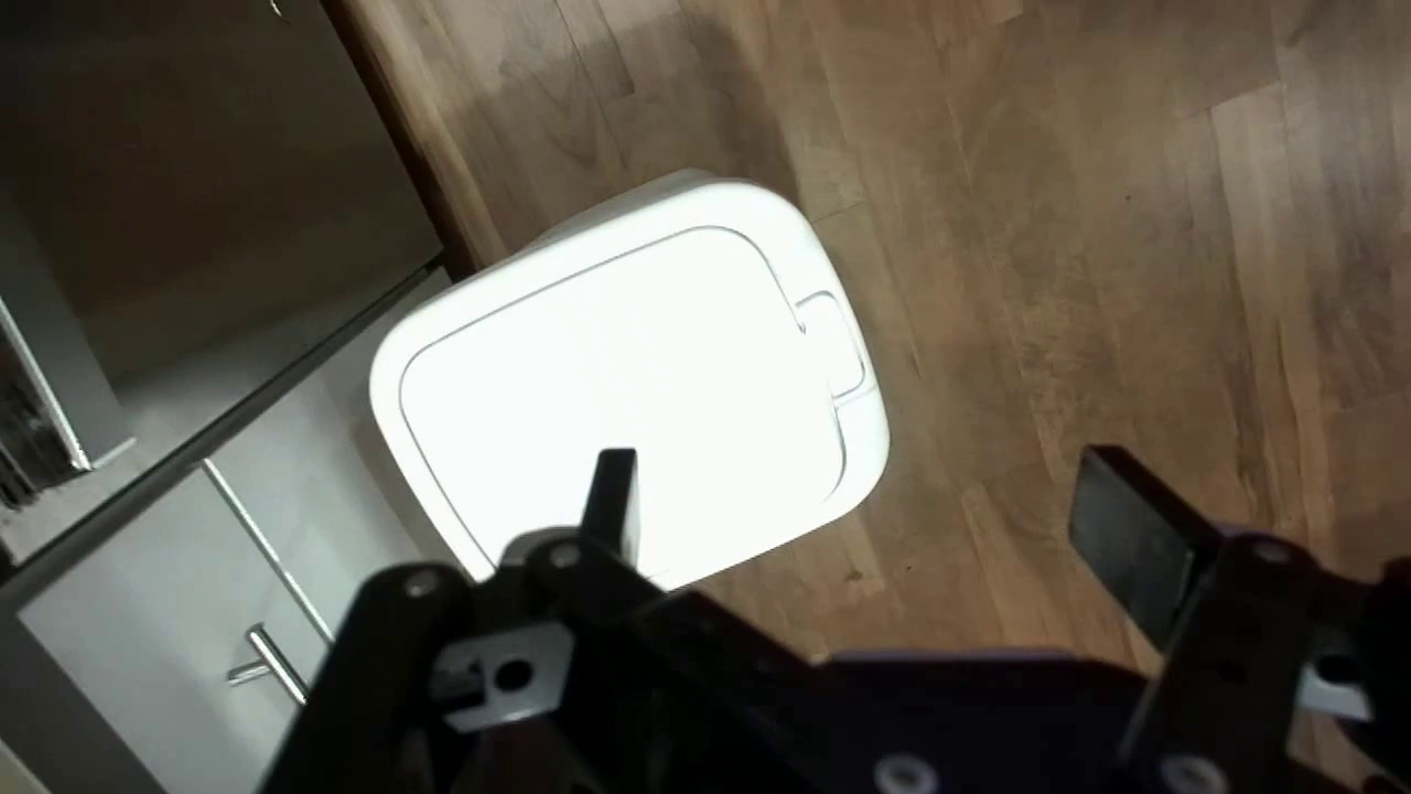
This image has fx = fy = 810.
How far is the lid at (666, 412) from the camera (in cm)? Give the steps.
Actual size ≈ 31.4 cm
Opposite edges: (446, 500), (810, 355)
Apparent size = sqrt((810 - 446)^2 + (500 - 355)^2) = 392 px
Depth = focal length * actual size / apparent size = 810 * 31.4 / 392 = 64.9 cm
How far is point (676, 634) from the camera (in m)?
0.09
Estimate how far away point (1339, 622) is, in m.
0.11
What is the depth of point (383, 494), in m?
0.69
